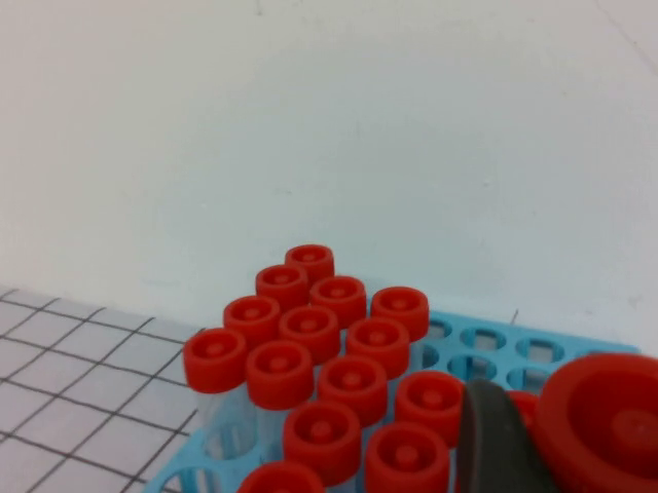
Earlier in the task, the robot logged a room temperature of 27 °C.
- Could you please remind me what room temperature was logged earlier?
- 27 °C.
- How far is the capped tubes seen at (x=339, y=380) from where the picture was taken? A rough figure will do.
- about 25 centimetres
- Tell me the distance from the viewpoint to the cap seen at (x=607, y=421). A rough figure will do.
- about 11 centimetres
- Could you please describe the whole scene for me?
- A blue rack holds clear tubes with red caps, with some empty holes toward the back right. A large, close red cap is at the lower right next to a dark gripper finger. The rack is on a white surface with dark grid lines, in front of a plain pale wall.
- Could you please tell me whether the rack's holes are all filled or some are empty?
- Some are empty.
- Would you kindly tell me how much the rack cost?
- The photo can't show its price.
